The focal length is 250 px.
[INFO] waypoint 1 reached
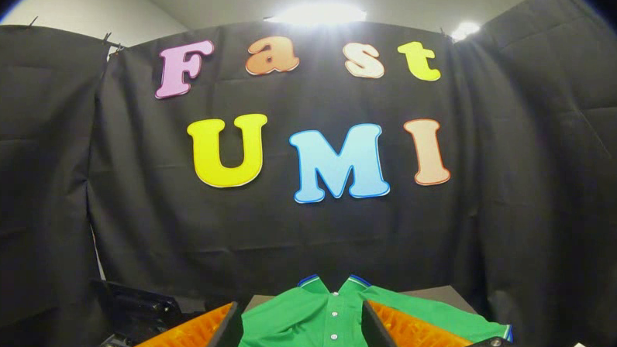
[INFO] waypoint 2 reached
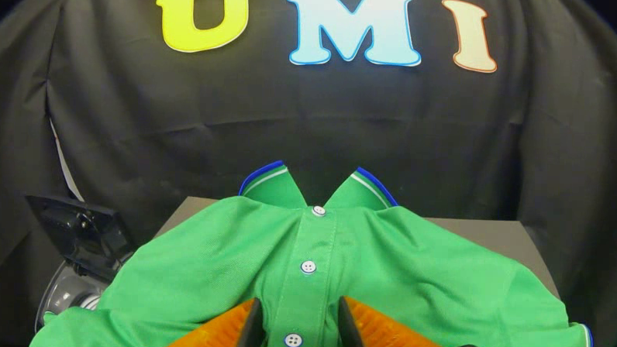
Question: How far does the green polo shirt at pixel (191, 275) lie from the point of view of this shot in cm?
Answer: The depth is 13.2 centimetres.

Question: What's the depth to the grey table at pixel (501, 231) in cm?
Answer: Estimated at 19.3 centimetres.

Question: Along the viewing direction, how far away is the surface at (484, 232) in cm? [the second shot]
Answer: I'd say 19.6 centimetres.

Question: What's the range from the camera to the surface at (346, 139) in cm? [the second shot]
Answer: 72.8 centimetres from the camera.

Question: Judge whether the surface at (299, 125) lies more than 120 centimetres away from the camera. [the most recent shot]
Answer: No.

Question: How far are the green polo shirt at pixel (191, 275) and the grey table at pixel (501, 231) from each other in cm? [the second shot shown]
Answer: Roughly 27.2 centimetres in a straight line.

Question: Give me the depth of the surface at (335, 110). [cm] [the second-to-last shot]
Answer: 95.1 centimetres, roughly.

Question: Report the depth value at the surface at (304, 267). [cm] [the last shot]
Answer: I'd estimate 14.4 centimetres.

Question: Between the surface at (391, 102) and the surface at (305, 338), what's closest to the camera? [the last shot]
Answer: Looks like the surface at (305, 338).

